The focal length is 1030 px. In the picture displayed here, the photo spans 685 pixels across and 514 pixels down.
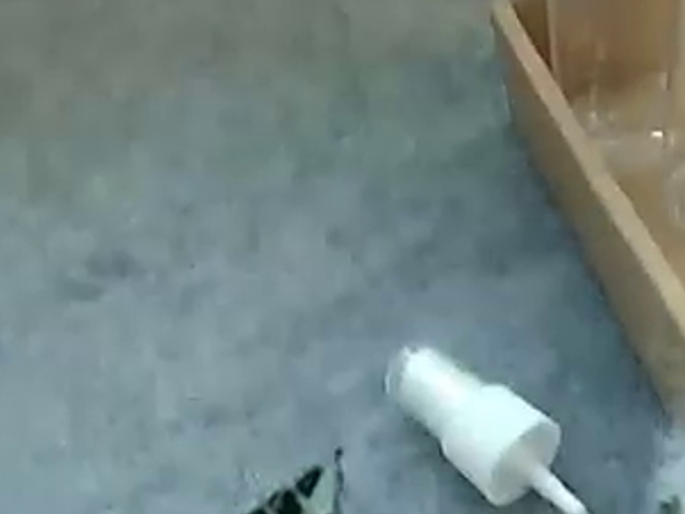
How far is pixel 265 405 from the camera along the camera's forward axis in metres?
0.265

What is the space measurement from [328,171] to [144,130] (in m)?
0.071

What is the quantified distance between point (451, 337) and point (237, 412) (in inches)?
2.33

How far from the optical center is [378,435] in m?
0.252

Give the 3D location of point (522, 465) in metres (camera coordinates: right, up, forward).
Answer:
(0.040, -0.046, 0.223)

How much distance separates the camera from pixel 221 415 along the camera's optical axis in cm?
26.6

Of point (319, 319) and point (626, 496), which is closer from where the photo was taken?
point (626, 496)

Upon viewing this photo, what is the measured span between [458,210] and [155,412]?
0.102 meters

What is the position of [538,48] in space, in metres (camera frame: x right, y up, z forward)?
(0.055, 0.058, 0.290)

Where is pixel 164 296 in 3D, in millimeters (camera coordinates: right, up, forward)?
(-51, -12, 298)

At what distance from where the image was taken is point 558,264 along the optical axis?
27.4 centimetres

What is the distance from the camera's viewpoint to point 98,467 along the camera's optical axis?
0.264 meters

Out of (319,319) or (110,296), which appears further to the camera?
(110,296)

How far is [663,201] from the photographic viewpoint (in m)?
0.279

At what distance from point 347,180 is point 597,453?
0.119 m

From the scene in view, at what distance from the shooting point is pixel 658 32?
0.989ft

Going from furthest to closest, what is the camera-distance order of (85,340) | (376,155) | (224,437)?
(376,155)
(85,340)
(224,437)

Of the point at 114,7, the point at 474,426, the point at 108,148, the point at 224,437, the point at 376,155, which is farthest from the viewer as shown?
the point at 114,7

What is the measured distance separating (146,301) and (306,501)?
0.185 metres

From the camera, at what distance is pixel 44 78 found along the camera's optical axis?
15.01 inches

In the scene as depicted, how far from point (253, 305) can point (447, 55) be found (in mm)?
112

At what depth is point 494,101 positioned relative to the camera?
323 mm

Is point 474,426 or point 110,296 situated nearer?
point 474,426
